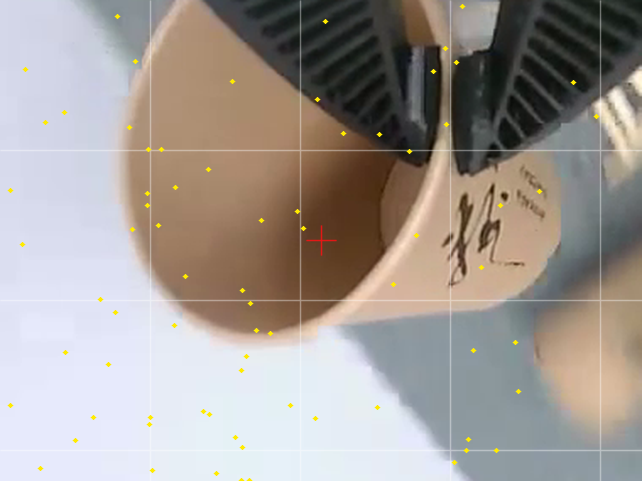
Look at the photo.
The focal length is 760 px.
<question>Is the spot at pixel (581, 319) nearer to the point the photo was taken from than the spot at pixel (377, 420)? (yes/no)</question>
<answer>Yes</answer>
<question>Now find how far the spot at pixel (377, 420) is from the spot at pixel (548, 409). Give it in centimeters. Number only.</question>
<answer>11.6</answer>
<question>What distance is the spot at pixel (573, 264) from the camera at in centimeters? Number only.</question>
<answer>43.0</answer>
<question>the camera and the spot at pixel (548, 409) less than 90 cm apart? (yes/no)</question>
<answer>Yes</answer>
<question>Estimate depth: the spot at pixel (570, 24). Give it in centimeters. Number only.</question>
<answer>9.2</answer>
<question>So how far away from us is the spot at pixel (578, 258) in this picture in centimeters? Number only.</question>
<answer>42.7</answer>
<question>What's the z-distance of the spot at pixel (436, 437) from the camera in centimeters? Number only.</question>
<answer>55.8</answer>
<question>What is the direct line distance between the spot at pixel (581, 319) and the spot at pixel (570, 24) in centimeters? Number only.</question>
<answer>33.1</answer>
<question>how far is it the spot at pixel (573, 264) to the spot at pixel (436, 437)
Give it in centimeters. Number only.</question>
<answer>19.5</answer>
